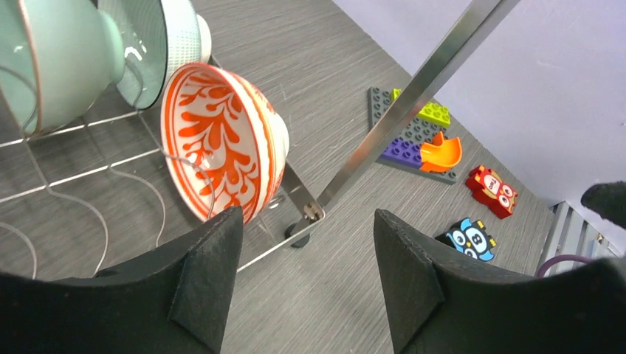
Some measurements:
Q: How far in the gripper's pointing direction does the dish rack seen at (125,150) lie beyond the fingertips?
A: 4.8 inches more.
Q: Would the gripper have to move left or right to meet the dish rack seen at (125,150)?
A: Left, judging by the image.
